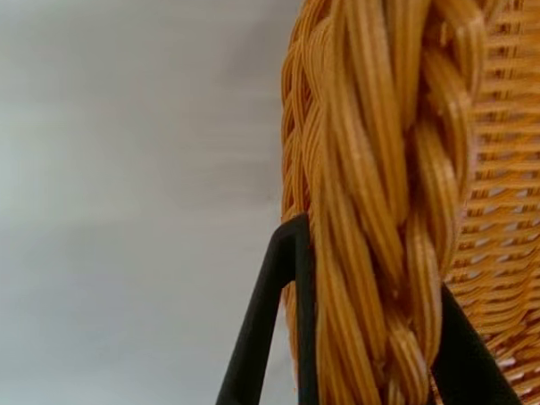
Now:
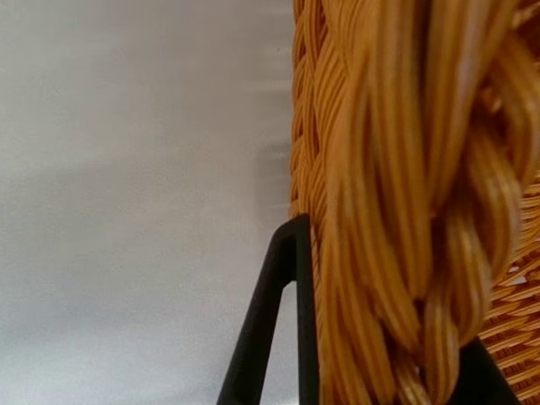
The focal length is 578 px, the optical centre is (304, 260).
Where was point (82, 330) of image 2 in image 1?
[143, 383]
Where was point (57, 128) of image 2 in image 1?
[146, 214]
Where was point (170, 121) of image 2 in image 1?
[228, 210]
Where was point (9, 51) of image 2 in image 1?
[120, 157]
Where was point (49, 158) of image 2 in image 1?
[137, 236]
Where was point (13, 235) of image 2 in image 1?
[102, 298]
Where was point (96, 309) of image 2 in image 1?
[157, 364]
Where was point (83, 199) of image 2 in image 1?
[158, 270]
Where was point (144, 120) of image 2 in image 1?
[209, 209]
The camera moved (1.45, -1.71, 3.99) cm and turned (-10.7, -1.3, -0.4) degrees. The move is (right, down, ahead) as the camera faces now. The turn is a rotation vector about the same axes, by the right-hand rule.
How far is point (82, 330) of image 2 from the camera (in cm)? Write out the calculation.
Same point in image 1: (143, 383)
Lens distortion: small
With the camera's turn undone = (143, 383) rotated by (10.7, 1.3, 0.4) degrees = (160, 272)
Shift in x = 160 - 82 = 78 px
Pixels from centre = 160 - 304 = -144 px
Depth = (focal length * move right - pixels from centre * move ahead) / shift = (578 * 1.45 - (-144) * 3.99) / 78 = (838.1 - (-574.56)) / 78 = 1412.66 / 78 = 18.1 cm
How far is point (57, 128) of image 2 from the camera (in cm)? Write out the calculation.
Same point in image 1: (146, 214)
Lens distortion: small
With the camera's turn undone = (146, 214) rotated by (10.7, 1.3, 0.4) degrees = (156, 102)
Shift in x = 156 - 57 = 99 px
Pixels from centre = 156 - 304 = -148 px
Depth = (focal length * move right - pixels from centre * move ahead) / shift = (578 * 1.45 - (-148) * 3.99) / 99 = (838.1 - (-590.52)) / 99 = 1428.62 / 99 = 14.4 cm
